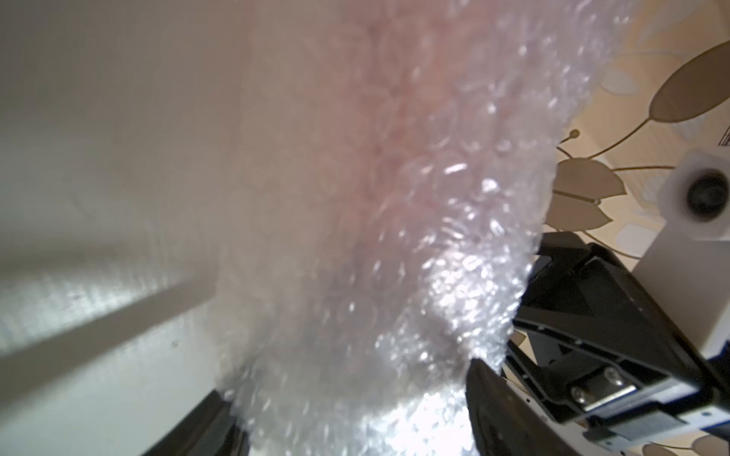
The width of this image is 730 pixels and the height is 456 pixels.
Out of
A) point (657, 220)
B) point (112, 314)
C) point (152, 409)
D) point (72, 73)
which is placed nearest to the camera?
point (72, 73)

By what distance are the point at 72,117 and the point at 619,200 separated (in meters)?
0.736

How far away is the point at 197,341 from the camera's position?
10.6 centimetres

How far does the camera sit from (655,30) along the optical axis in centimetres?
42.9

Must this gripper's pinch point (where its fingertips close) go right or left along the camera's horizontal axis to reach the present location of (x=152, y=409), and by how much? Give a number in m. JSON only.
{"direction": "left", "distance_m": 0.083}

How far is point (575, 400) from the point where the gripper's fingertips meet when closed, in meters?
0.136

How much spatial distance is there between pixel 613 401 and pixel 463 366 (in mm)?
117

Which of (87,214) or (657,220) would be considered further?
(657,220)

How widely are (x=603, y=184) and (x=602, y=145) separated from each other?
73 millimetres

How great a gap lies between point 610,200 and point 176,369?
0.720m

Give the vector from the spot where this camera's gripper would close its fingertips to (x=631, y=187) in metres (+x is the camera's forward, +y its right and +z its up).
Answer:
(0.400, 0.522, 0.120)

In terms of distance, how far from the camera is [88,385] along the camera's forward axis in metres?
0.080

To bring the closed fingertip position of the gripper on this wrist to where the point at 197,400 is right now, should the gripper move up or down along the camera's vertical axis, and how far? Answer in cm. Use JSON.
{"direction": "down", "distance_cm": 2.4}

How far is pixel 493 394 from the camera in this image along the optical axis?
0.076 m

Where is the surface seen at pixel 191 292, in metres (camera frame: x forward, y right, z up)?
(0.098, -0.066, -0.024)

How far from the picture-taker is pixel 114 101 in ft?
0.215

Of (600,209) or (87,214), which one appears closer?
(87,214)

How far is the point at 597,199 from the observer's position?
1.736 feet

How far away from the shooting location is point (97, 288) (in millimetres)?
75

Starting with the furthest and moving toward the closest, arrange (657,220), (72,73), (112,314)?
(657,220)
(112,314)
(72,73)

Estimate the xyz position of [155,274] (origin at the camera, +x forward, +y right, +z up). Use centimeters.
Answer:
(8.6, -7.1, -1.6)

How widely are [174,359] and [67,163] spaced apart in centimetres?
7.5

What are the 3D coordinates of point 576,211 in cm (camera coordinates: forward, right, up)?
(55.5, 46.4, 3.0)

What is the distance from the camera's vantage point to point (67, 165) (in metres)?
0.063

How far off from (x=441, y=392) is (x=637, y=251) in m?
0.674

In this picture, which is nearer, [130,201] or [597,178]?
[130,201]

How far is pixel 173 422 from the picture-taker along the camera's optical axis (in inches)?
4.30
